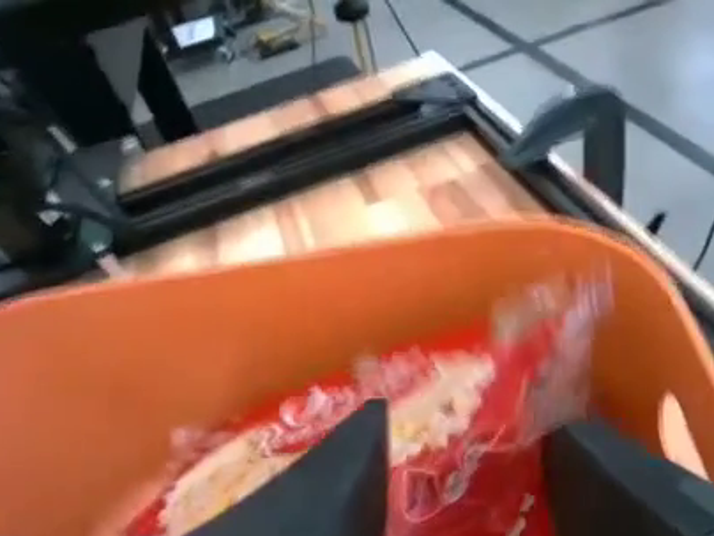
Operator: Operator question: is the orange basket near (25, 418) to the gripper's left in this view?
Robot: yep
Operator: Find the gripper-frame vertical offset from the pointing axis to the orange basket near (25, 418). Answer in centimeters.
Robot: down 6.6 cm
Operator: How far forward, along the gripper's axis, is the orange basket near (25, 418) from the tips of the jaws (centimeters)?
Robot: 11.2 cm
